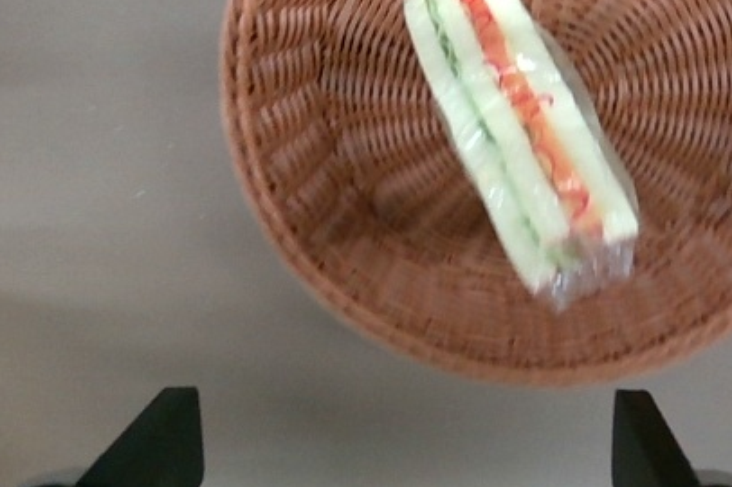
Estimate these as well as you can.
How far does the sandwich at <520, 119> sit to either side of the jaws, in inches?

1.4 in to the right, approximately.

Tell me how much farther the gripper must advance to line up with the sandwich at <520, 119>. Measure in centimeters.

11.9 cm from the fingertips.

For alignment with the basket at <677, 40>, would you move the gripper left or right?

Pretty sure it's right.

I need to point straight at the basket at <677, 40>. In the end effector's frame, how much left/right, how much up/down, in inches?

It's 4.5 in to the right and 3.4 in up.

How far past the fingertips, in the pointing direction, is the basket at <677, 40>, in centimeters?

Something like 18.7 cm.

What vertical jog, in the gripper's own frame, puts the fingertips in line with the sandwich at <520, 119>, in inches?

It's 2.2 in up in the gripper's frame.

